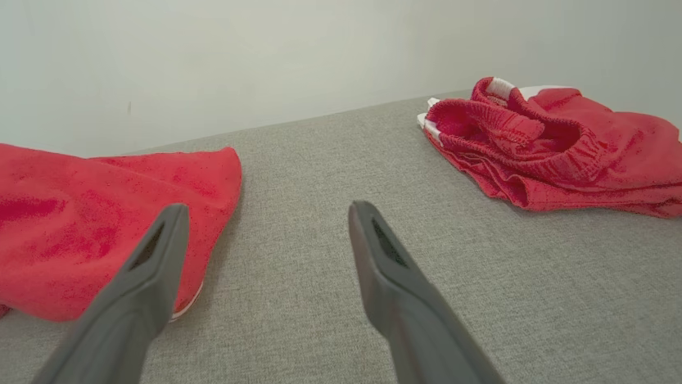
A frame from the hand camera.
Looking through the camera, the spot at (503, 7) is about 58.9 cm away.
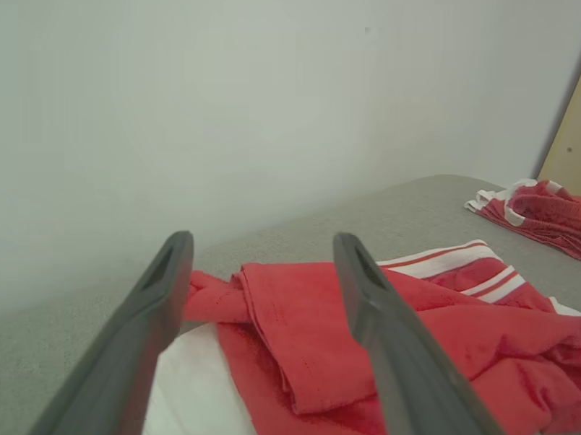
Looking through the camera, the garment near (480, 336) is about 21.5 cm away.
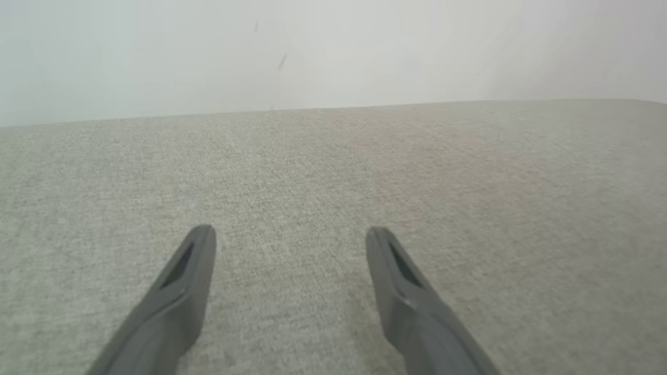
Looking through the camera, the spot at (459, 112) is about 29.2 cm away.
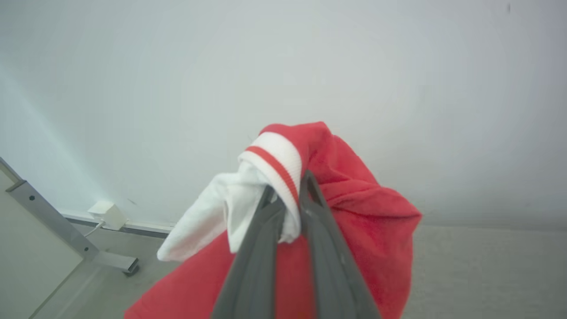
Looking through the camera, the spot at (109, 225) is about 65.4 cm away.
